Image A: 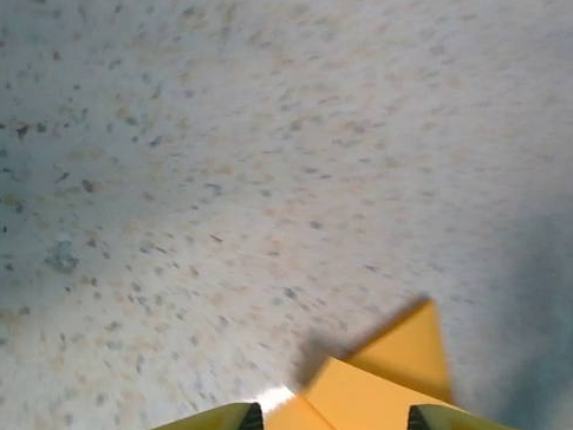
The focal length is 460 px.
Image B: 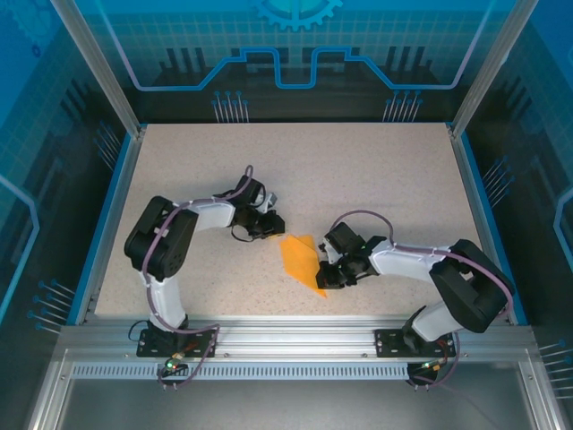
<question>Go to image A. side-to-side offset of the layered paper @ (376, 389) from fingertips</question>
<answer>1.7cm right</answer>
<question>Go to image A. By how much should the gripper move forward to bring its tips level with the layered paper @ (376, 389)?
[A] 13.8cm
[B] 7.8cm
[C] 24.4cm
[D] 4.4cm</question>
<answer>B</answer>
